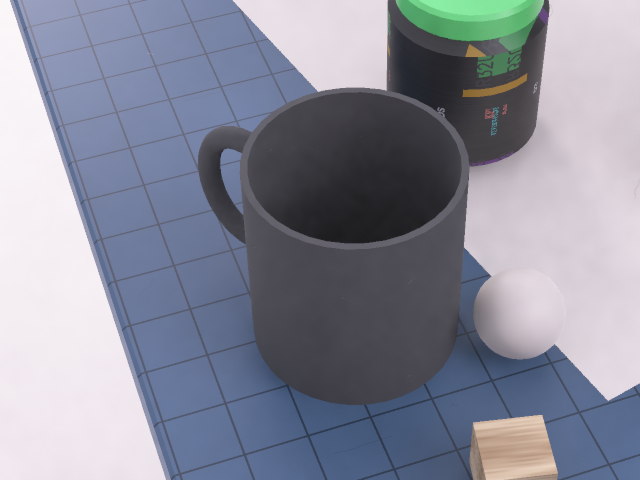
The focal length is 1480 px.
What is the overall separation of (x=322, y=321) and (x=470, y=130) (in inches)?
6.07

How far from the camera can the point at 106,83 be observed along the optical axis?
0.778 meters

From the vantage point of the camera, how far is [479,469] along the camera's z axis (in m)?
0.589

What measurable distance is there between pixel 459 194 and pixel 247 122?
0.667 feet

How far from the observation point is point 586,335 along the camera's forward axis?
2.156 feet

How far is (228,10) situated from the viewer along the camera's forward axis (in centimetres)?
81.7

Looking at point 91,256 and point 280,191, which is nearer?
point 280,191

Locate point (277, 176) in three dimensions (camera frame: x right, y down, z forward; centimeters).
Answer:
(-1.8, -2.7, 63.6)

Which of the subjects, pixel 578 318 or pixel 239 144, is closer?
pixel 239 144

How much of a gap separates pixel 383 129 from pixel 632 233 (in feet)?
0.470

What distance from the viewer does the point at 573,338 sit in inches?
25.84

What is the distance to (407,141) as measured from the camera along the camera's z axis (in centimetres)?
63.3

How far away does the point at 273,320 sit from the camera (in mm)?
617

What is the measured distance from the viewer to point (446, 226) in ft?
1.891

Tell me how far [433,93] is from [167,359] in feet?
0.575

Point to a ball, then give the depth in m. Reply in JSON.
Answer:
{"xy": [519, 313], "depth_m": 0.621}

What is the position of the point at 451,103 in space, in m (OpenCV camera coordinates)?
(0.062, -0.064, 0.693)

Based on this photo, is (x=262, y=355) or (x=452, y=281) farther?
(x=262, y=355)
